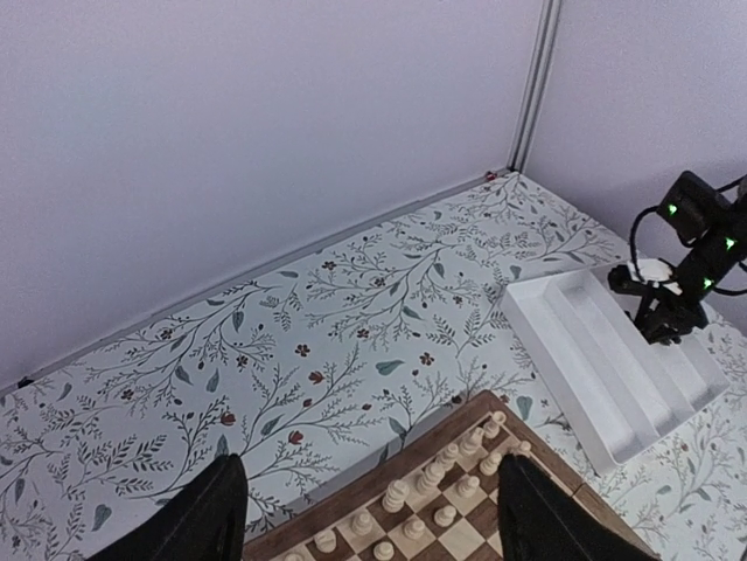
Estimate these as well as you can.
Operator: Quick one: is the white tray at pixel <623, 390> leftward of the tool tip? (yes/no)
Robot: no
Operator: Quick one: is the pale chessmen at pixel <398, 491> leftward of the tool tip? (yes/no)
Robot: no
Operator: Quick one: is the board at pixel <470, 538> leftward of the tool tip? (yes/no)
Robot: no
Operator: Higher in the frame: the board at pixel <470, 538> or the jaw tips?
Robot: the jaw tips
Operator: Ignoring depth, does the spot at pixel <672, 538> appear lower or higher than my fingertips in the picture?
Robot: lower
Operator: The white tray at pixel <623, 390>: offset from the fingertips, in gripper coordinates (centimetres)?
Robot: right 29.5 centimetres; down 20.1 centimetres; forward 23.1 centimetres
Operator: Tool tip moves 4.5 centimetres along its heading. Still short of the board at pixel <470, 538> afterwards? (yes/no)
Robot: yes
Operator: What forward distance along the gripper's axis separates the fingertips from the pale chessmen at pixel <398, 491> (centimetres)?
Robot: roughly 13.3 centimetres
